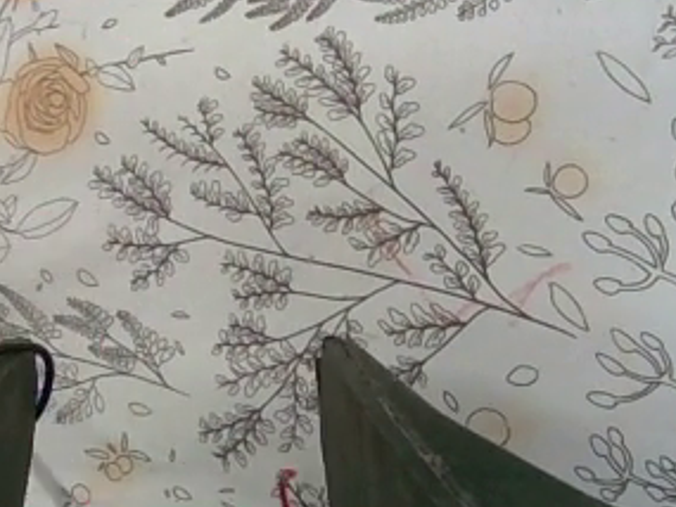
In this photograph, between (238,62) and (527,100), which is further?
(238,62)

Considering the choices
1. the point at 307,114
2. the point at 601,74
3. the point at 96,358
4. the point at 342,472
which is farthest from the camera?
the point at 96,358

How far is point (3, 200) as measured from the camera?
247 millimetres

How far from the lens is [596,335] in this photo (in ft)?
0.653

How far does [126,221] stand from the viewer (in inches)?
9.23

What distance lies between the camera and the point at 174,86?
0.229m

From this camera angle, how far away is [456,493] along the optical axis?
8.7cm

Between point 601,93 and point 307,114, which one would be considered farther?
point 307,114

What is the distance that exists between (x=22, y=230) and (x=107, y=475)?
0.070 m

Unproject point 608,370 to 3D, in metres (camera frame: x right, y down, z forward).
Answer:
(0.053, 0.024, 0.198)

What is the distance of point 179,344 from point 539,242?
0.292 feet

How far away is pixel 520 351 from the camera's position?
0.669ft

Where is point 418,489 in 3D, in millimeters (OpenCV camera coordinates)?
(7, 22, 88)

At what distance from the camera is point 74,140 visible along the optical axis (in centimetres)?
23.9

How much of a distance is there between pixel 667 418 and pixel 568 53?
0.248ft

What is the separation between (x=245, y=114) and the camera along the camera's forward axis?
0.223 meters

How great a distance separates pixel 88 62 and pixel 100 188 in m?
0.033

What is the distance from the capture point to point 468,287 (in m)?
0.207

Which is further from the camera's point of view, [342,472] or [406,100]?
[406,100]

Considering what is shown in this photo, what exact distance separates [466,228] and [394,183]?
1.8 centimetres

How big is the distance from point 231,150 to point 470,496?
15.0 cm

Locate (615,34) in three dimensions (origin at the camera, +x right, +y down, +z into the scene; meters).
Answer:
(0.055, -0.044, 0.196)

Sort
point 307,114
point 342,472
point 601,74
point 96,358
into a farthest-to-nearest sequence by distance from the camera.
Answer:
1. point 96,358
2. point 307,114
3. point 601,74
4. point 342,472
